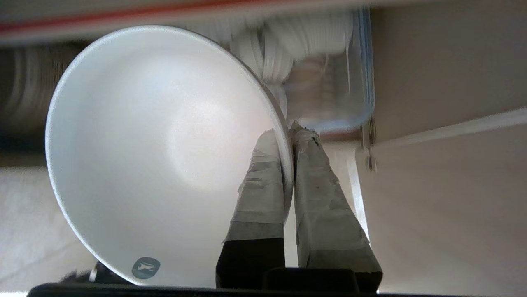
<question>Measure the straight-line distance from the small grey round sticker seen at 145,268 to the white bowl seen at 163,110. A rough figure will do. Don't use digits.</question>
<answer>eighty-three millimetres</answer>
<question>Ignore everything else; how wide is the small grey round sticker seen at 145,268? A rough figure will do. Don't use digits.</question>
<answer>twelve millimetres</answer>
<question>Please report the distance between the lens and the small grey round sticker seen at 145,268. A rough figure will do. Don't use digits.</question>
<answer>one hundred thirty-one millimetres</answer>
